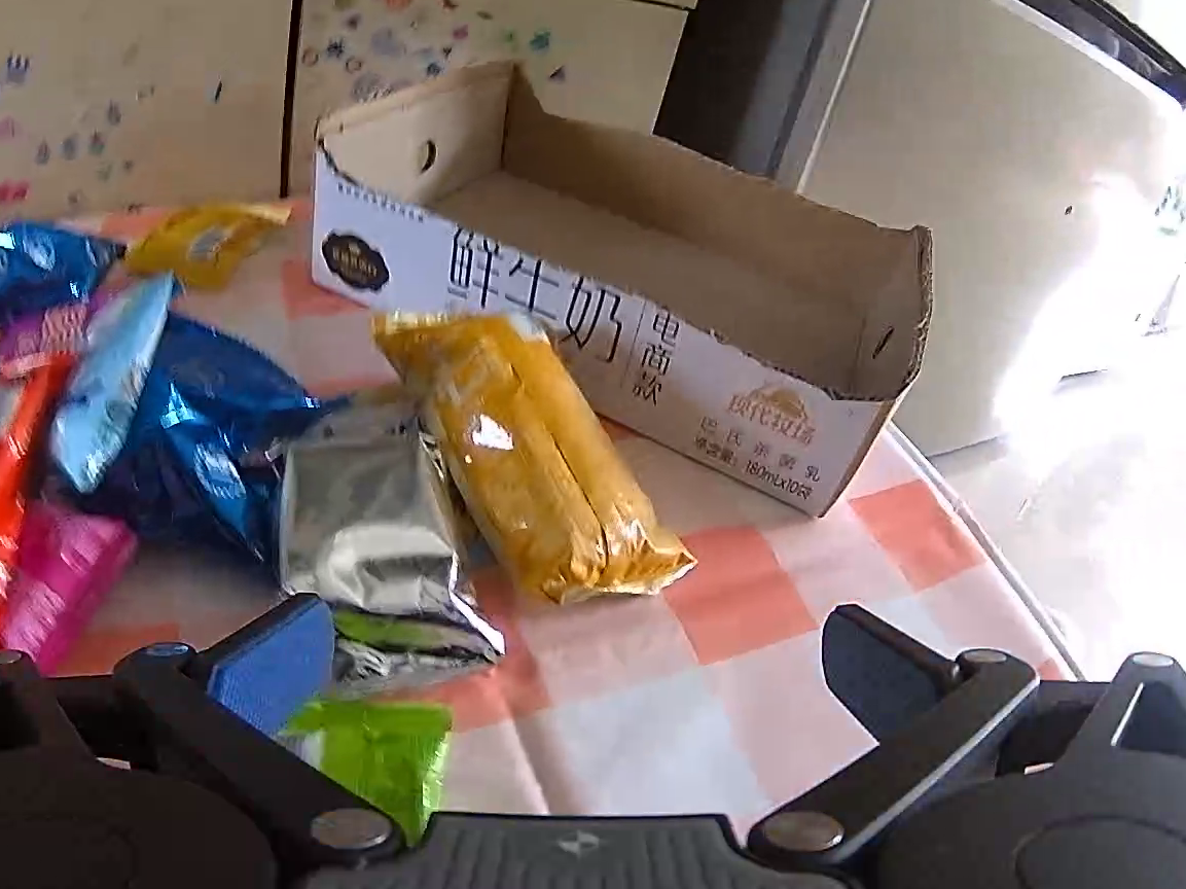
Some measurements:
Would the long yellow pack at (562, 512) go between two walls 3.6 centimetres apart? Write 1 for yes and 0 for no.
0
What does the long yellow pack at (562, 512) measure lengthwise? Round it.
About 12 centimetres.
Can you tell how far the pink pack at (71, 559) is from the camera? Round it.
About 20 centimetres.
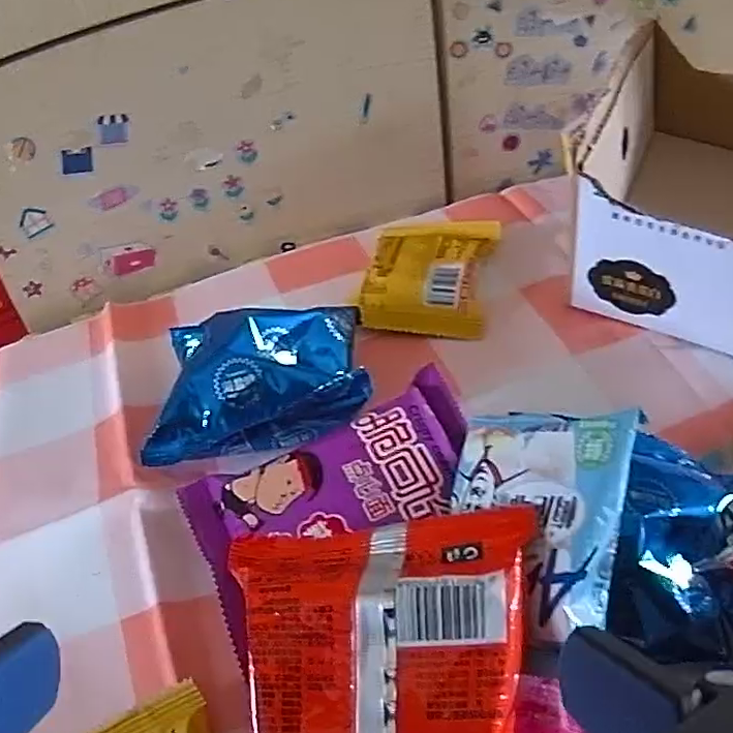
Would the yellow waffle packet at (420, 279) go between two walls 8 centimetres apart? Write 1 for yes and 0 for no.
1
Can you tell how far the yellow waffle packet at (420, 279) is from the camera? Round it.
About 37 centimetres.
